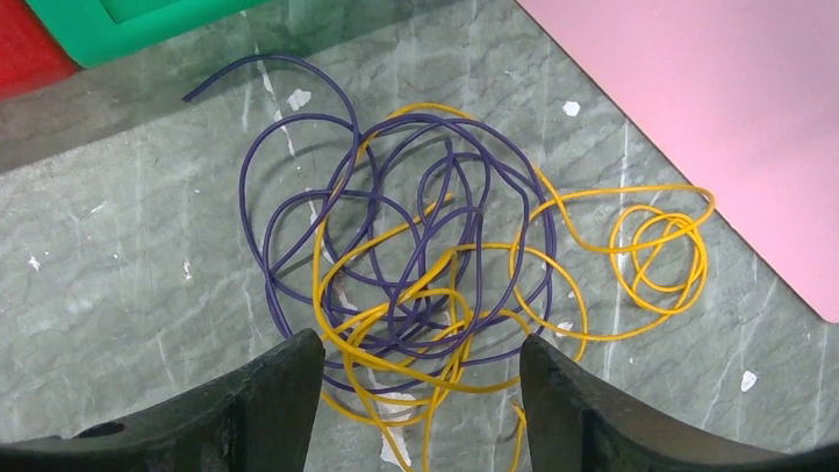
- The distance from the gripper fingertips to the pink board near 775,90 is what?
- around 0.220 meters
